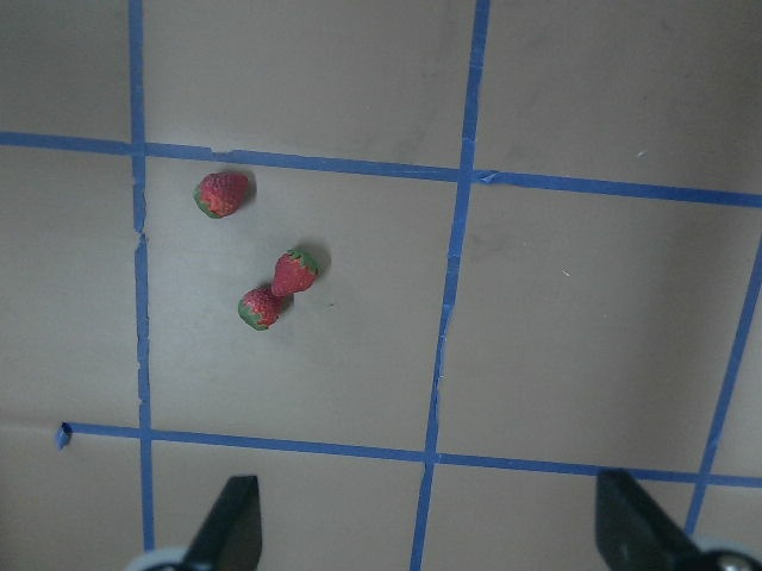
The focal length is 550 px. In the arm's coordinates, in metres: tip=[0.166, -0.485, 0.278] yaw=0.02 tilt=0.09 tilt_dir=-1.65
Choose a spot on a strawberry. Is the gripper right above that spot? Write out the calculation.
Strawberry: pixel (298, 270)
Spot straight below the gripper: (404, 292)
Offset right in the picture ~ -0.078 m
Offset up in the picture ~ 0.025 m
Picture right, in the arm's axes = (cos(yaw), sin(yaw)) = (cos(0.02), sin(0.02)) = (1.000, 0.020)
Picture up, in the arm's axes = (-sin(yaw), cos(yaw)) = (-0.020, 1.000)
Move = offset right * picture right + offset up * picture up = -0.078 * (1.000, 0.020) + 0.025 * (-0.020, 1.000) = (-0.079, 0.023) m
Target = tip + move = (0.166, -0.485) + (-0.079, 0.023) = (0.087, -0.462) m
Length of the move = sqrt((-0.079)**2 + 0.023**2) = 0.082 m
Lined up (within 0.02 m)? 0.082 >= 0.02, so no
